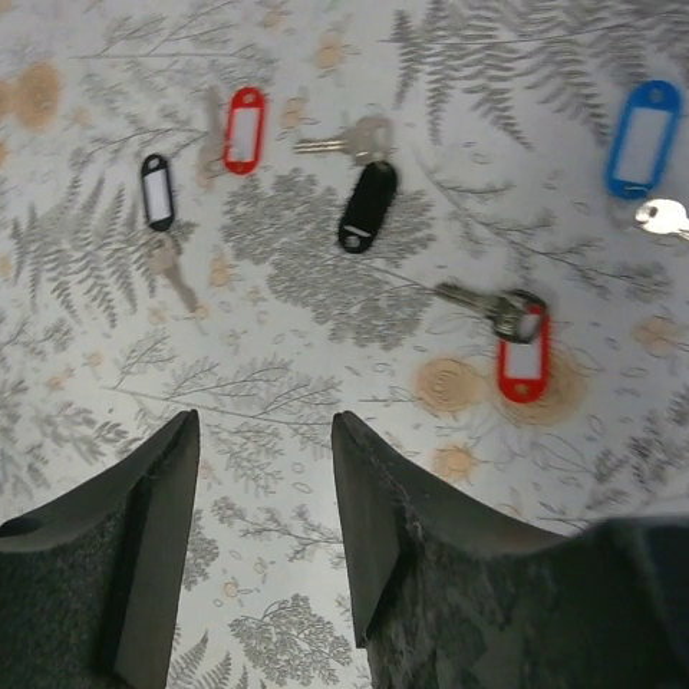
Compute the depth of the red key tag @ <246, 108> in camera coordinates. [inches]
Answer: I'd say 12.5 in.
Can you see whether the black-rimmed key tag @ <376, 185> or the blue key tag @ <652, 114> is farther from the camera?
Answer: The black-rimmed key tag is deeper.
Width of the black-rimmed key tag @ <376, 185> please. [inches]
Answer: The black-rimmed key tag @ <376, 185>: about 0.8 in.
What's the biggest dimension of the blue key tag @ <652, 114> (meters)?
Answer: Around 0.049 m long.
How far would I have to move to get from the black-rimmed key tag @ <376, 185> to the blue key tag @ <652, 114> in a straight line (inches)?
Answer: Somewhere around 4.7 in.
